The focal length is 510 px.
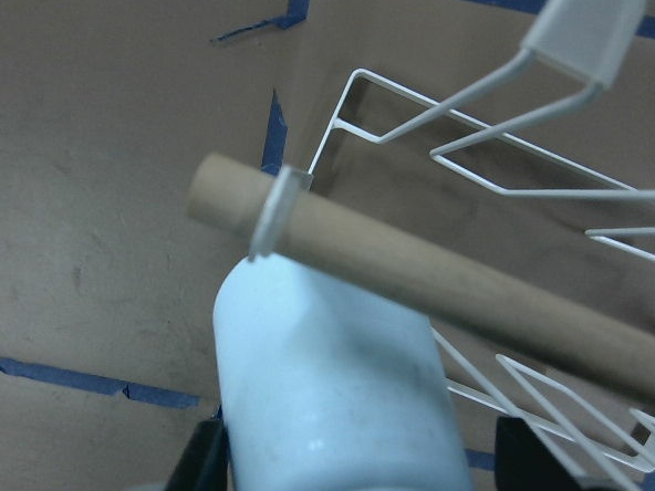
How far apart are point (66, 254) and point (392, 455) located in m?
0.227

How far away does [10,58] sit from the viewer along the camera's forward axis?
0.260m

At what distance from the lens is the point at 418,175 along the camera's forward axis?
263 millimetres

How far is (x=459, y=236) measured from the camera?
0.876 ft

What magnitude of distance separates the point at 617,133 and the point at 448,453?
21.2 cm

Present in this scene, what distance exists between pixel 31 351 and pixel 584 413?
0.305 metres

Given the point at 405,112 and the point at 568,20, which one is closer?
the point at 568,20

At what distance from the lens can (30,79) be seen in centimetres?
26.1

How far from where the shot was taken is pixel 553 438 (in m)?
0.279

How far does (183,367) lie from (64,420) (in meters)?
0.076

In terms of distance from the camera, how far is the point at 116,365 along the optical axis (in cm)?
28.0

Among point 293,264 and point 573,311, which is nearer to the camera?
point 573,311

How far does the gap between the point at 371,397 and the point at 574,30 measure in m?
0.091

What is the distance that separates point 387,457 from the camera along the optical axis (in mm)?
110

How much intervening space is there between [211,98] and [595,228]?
0.684ft

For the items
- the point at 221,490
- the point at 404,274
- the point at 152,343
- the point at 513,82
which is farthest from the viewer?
the point at 152,343

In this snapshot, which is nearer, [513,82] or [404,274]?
[404,274]

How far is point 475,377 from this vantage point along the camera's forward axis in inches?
10.83

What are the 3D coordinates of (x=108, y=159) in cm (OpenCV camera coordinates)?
(-11.4, -4.5, 26.6)

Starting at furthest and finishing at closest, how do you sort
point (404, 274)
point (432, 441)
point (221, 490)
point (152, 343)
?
point (152, 343)
point (221, 490)
point (432, 441)
point (404, 274)

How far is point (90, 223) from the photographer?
271mm

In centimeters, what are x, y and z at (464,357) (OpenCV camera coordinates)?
(7.3, 6.0, 27.3)

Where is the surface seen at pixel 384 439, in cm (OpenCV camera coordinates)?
(1.3, 4.3, 11.2)
